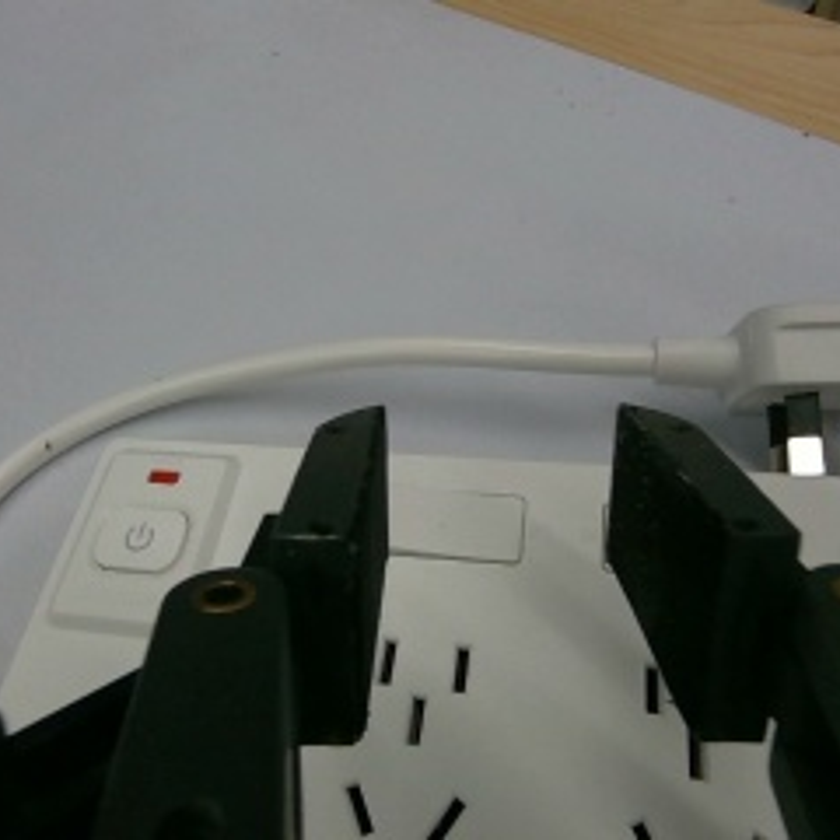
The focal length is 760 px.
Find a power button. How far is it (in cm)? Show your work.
Position in the image: (141, 533)
Opposite edges: (96, 540), (183, 540)
Span in the image = 183 − 96 = 87 px
Real span ≈ 1.8 cm
Distance from the camera = focal length × real span / span in the image = 760 × 1.8 / 87 = 15.7 cm
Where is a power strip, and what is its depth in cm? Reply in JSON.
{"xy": [526, 740], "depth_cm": 12.1}
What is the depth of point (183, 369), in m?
0.207
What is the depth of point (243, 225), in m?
0.237
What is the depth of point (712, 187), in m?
0.222
